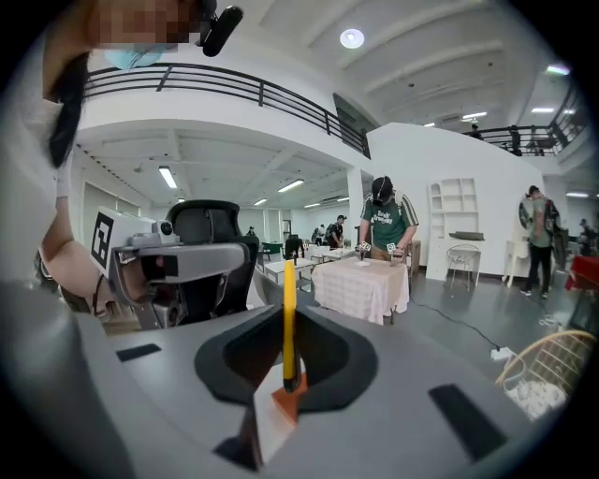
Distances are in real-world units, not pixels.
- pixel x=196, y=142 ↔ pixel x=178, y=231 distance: 2.3 m.
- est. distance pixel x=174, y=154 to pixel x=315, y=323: 2.9 m.
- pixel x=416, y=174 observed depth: 2.1 m.
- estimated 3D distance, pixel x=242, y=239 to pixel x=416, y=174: 3.4 m.
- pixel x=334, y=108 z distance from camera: 2.6 m.
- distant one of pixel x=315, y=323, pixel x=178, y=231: Pixel x=178, y=231.
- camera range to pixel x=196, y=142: 1.7 m.
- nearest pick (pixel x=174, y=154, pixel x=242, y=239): Pixel x=242, y=239.
